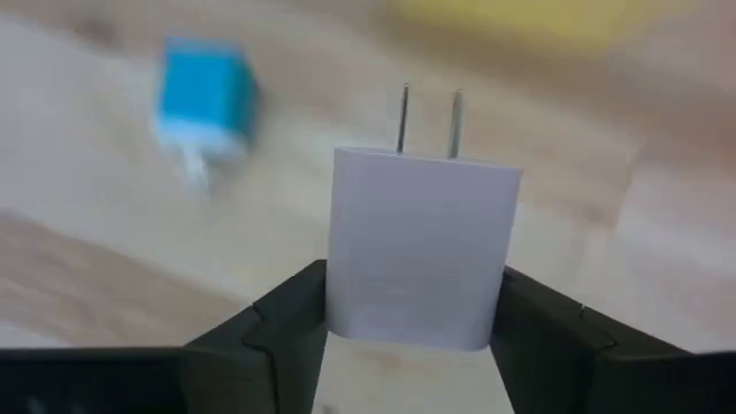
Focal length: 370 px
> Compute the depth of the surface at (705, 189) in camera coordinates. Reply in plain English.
Roughly 0.177 meters from the viewpoint.
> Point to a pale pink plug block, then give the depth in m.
(420, 235), 0.082 meters
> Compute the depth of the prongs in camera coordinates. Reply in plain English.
Around 0.180 meters.
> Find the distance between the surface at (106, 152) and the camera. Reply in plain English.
About 0.180 meters.
